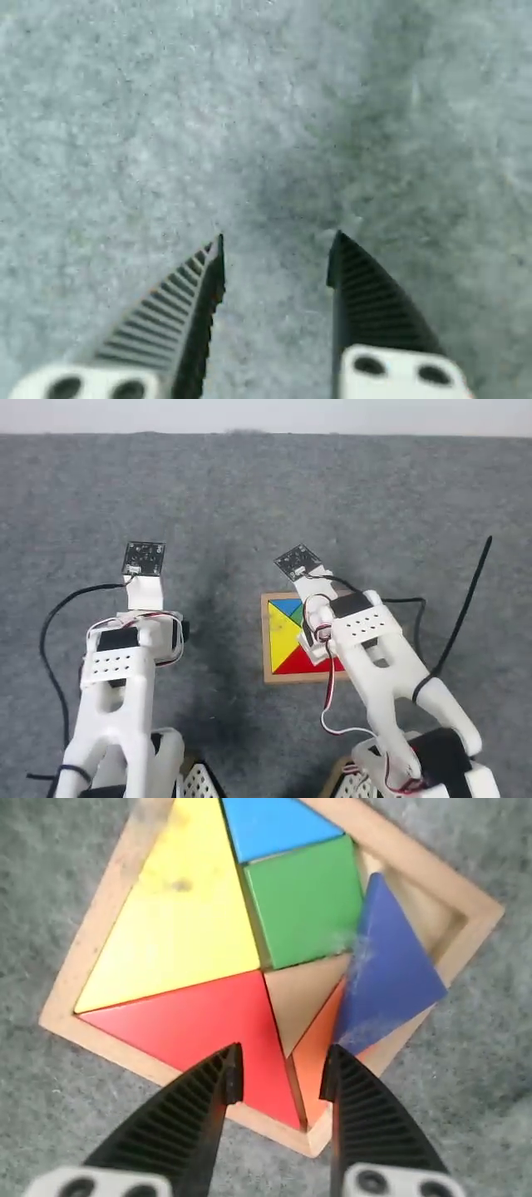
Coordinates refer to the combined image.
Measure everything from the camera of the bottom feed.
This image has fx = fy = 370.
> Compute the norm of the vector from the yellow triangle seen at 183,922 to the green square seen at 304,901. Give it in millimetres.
40 millimetres
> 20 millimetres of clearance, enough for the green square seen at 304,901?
No
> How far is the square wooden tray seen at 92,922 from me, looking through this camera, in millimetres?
124 millimetres
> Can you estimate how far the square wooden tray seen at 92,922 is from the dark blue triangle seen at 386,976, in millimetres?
99 millimetres
